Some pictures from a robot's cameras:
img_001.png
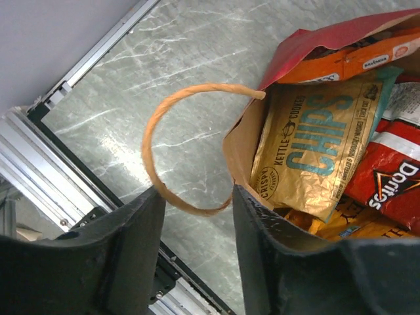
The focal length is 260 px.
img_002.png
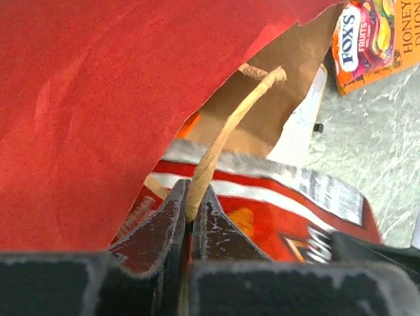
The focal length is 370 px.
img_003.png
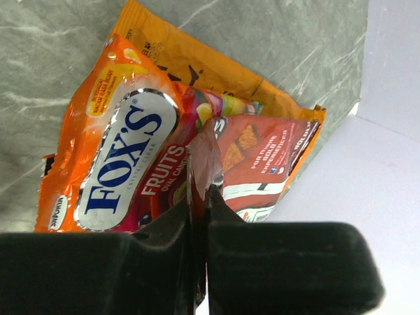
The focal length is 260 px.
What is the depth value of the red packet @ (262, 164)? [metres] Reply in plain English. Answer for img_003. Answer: The depth is 0.224 m.
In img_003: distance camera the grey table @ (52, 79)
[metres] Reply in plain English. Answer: That's 0.131 m.
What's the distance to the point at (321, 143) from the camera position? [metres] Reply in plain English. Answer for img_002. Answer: That's 0.632 m.
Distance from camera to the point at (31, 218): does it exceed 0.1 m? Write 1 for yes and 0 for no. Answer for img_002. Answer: 1
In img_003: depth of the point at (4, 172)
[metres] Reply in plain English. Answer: Close to 0.138 m.
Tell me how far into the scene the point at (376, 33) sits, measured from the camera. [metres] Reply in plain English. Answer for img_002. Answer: 0.581 m or so.
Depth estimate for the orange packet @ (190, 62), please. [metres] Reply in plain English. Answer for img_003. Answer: Maybe 0.174 m.
